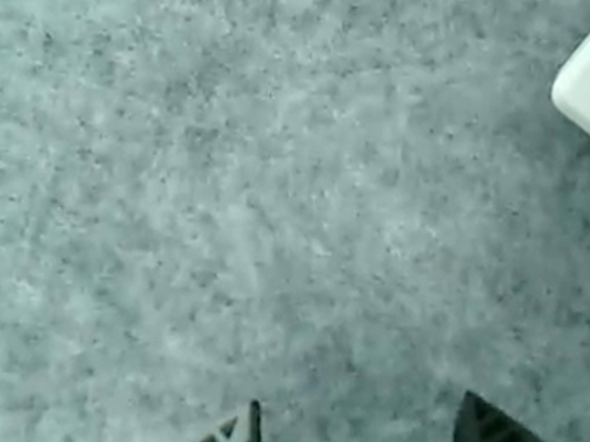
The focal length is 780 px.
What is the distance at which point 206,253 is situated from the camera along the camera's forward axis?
0.495 feet

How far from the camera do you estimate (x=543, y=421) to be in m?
0.144

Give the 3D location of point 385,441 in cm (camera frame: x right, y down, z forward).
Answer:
(1.7, 4.1, 14.4)

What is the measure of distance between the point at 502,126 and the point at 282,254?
0.163 feet

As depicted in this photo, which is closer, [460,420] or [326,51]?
[460,420]

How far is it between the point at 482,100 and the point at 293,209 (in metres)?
0.043

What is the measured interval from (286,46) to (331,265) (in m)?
0.044

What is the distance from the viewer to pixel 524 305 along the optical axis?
0.148 metres

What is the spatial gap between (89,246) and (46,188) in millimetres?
14

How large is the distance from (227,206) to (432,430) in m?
0.058

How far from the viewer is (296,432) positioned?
145 mm

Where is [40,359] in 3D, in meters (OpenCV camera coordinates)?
(-0.047, 0.026, 0.149)

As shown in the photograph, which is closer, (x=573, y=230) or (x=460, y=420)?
(x=460, y=420)

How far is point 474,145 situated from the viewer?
153 millimetres

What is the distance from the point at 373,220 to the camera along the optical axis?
151 millimetres

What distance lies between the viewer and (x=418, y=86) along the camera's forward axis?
0.156m

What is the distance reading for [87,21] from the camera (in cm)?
15.9

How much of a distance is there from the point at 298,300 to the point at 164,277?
0.026 meters

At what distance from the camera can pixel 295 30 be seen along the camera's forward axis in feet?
0.520

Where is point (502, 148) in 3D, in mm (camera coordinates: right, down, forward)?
(40, -14, 153)
